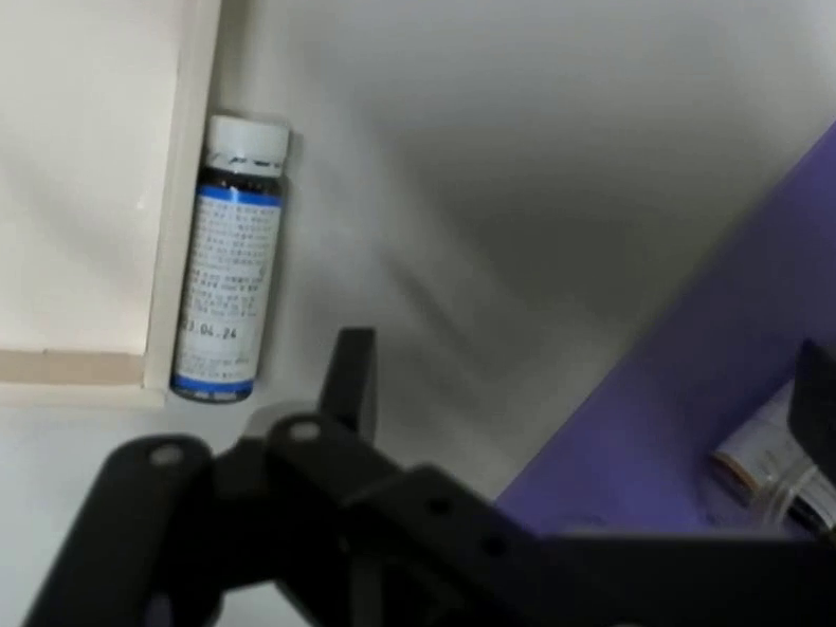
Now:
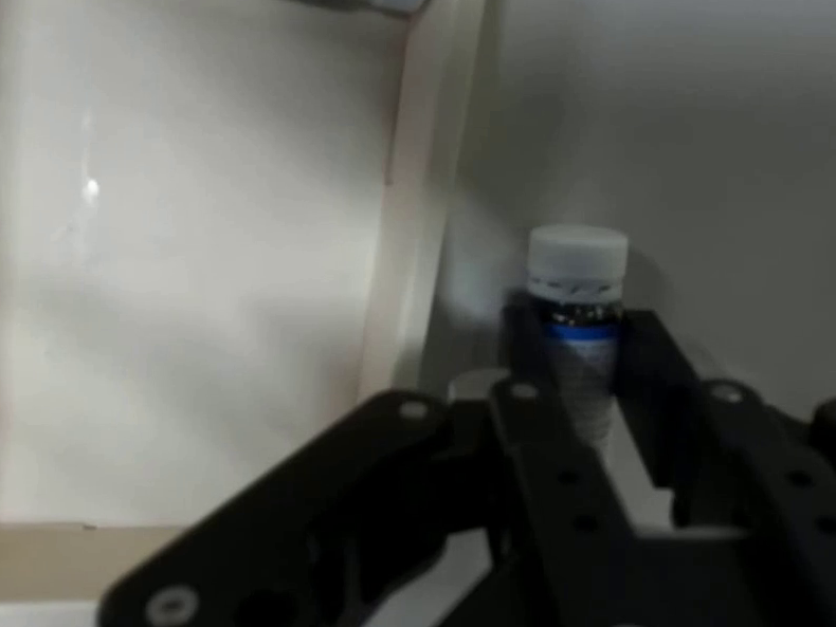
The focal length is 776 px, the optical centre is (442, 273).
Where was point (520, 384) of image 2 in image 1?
on the gripper
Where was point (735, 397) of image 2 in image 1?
on the gripper
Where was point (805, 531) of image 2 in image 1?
on the gripper
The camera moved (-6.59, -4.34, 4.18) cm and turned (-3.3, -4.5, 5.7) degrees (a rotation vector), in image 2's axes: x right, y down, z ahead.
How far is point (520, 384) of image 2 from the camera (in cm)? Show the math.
Same point in image 1: it moves with the camera, so can't triangulate
Depth by eye ≈ 12.9 cm
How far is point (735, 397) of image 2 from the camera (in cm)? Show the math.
Same point in image 1: it moves with the camera, so can't triangulate
Depth by eye ≈ 12.7 cm
